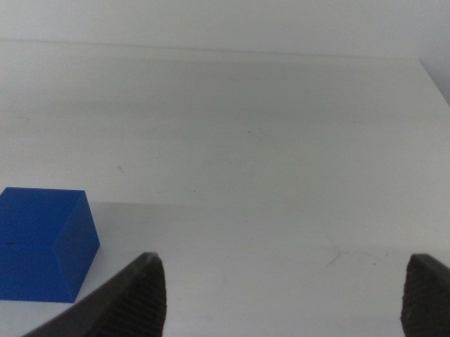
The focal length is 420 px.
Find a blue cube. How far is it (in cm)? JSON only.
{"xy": [32, 243], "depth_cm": 24.0}
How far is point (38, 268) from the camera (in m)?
0.247
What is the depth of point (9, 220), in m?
0.254
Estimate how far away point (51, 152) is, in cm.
39.9
